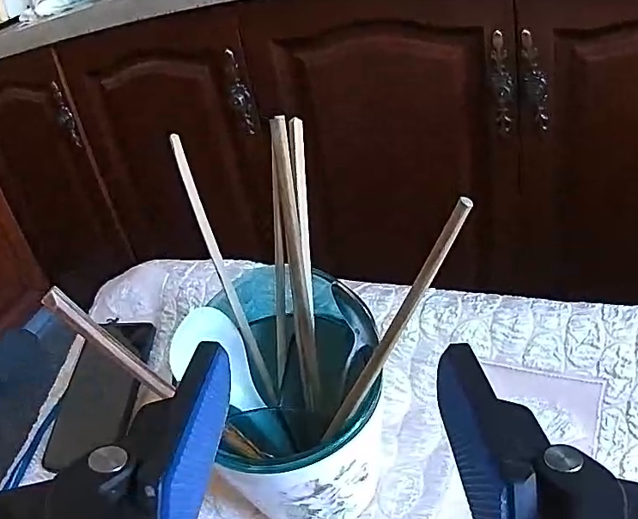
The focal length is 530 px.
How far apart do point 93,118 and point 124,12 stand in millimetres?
252

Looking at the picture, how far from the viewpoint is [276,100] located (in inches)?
31.05

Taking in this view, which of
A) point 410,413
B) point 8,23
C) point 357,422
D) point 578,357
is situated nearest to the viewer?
point 357,422

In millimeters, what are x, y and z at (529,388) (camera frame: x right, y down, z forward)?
(151, 95, 354)

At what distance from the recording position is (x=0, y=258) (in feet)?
3.933

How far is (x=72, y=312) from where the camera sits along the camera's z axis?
239 millimetres

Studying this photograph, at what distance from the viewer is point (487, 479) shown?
8.1cm

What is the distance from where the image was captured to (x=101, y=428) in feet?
1.341

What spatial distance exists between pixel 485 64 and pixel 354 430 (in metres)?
0.561

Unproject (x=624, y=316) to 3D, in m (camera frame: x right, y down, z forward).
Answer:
(0.225, 0.045, 0.345)

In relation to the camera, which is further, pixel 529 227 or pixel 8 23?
pixel 8 23

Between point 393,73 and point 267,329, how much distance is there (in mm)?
494

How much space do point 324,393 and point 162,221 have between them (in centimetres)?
80.2

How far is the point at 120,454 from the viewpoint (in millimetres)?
80

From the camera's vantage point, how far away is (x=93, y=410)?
42.3 cm

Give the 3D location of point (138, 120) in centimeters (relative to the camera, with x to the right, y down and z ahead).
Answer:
(-32.7, -24.7, 89.8)

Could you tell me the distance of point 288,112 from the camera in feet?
2.604

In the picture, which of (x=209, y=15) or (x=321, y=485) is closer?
(x=321, y=485)

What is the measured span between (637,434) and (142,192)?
3.074 ft

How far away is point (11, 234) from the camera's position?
1.223m

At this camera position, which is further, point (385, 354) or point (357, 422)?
point (357, 422)

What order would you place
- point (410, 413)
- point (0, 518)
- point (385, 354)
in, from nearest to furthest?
1. point (0, 518)
2. point (385, 354)
3. point (410, 413)

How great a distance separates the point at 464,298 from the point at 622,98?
435 millimetres
